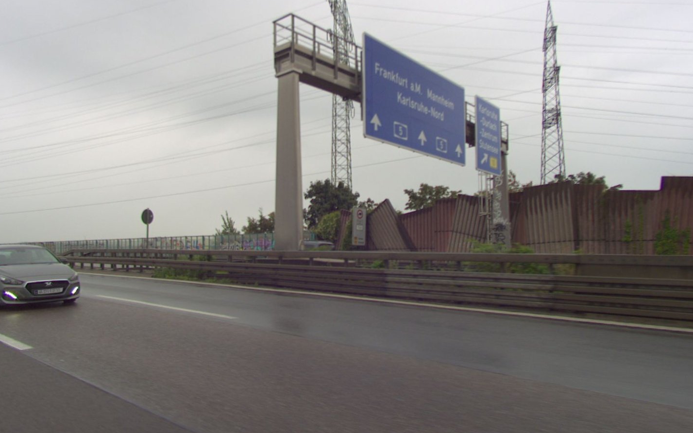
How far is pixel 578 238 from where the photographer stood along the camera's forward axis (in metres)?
30.0

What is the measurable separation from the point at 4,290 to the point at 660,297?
1457 centimetres

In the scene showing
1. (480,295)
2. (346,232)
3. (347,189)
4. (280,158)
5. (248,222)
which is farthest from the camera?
(248,222)

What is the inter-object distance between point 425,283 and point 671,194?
2205 cm

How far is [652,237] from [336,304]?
933 inches

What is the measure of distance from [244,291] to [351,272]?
395 cm

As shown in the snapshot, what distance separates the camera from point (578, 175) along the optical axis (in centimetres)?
3745

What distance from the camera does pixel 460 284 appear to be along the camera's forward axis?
11007mm

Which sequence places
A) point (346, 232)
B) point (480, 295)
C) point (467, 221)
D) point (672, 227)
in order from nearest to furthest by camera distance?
point (480, 295)
point (672, 227)
point (467, 221)
point (346, 232)

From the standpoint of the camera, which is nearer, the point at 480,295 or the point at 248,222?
the point at 480,295

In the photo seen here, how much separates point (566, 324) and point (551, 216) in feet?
75.3

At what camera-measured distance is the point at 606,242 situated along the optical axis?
2910cm

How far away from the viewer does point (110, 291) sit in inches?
552

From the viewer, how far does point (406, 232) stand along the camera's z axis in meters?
37.9

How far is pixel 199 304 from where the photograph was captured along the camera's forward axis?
36.6 feet

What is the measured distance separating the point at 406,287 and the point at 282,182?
6711 millimetres

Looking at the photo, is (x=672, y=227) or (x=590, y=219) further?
(x=590, y=219)

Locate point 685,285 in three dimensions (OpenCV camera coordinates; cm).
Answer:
(568, 114, 860)

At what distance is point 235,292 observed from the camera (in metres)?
13.7

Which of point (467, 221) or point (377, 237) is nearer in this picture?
point (467, 221)

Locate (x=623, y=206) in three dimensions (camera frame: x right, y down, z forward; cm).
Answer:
(1556, -54, 2874)

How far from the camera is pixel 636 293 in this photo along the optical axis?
29.4 feet

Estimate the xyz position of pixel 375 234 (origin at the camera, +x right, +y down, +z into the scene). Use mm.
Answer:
(2237, 1412, 39474)
